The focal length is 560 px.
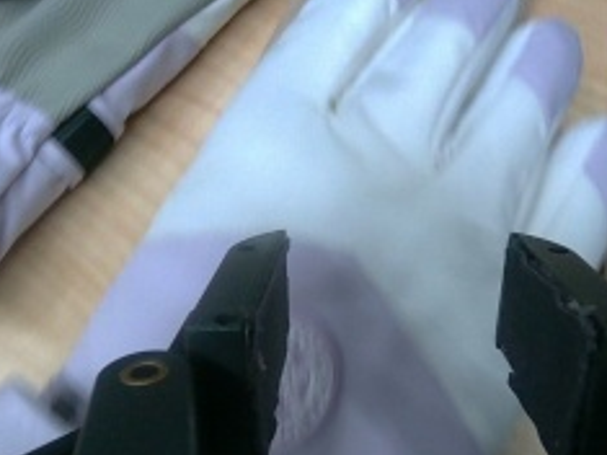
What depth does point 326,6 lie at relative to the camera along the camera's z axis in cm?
16.3

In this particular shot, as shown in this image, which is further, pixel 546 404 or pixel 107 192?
pixel 107 192

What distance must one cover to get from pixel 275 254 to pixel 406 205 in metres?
0.066

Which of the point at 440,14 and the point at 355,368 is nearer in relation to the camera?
the point at 355,368

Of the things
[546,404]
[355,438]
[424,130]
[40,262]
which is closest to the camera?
[546,404]

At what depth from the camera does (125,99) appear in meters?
0.188

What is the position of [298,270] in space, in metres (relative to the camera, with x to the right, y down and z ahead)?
(-0.001, 0.011, 0.143)

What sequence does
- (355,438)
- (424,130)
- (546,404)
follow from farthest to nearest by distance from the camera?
(424,130) > (355,438) > (546,404)

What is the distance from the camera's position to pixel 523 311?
88mm

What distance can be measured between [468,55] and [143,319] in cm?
11.6

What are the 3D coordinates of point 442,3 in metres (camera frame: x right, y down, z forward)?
(0.041, -0.065, 0.164)

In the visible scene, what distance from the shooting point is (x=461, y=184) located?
15.9 centimetres

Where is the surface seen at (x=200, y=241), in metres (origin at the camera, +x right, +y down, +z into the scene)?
(-0.026, 0.004, 0.144)

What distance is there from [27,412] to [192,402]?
0.354ft

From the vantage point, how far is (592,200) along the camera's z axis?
15.5cm

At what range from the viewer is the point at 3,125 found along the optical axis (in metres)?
0.172

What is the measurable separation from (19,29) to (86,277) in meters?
0.082

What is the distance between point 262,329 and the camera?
0.080 meters

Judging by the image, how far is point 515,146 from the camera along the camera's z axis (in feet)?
0.540

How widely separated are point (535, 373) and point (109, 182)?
15.3 cm

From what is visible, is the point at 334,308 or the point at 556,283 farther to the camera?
the point at 334,308

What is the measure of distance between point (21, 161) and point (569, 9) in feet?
0.656

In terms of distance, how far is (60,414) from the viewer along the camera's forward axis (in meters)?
0.144
